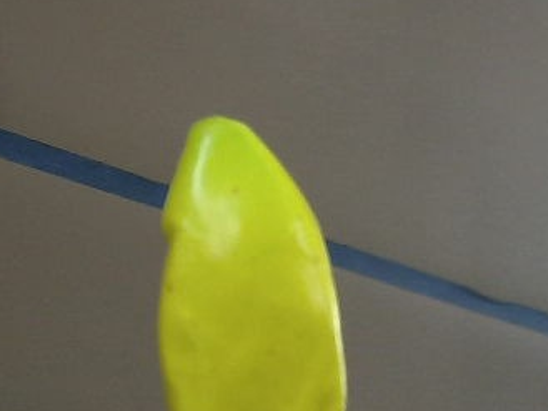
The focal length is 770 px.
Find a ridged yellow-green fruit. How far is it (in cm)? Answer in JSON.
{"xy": [252, 343], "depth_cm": 14.4}
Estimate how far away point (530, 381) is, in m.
0.349
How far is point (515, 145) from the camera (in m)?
0.367
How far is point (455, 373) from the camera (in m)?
0.335
